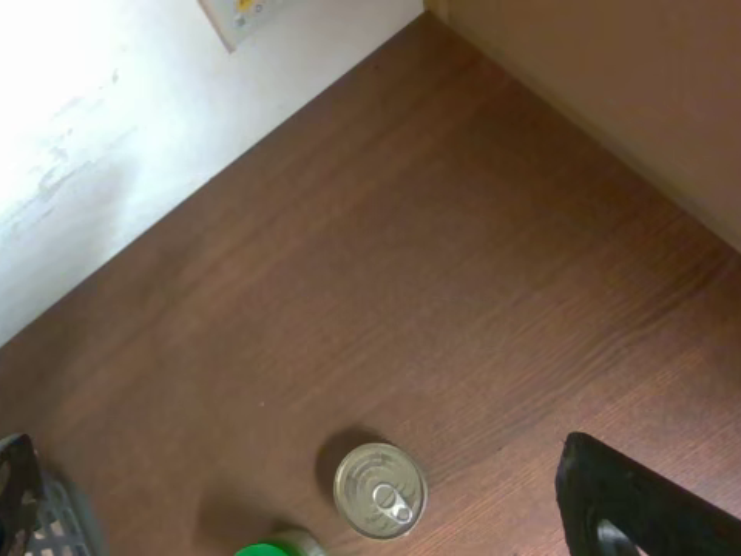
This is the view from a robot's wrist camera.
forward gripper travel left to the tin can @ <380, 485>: 23.2 cm
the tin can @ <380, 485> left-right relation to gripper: right
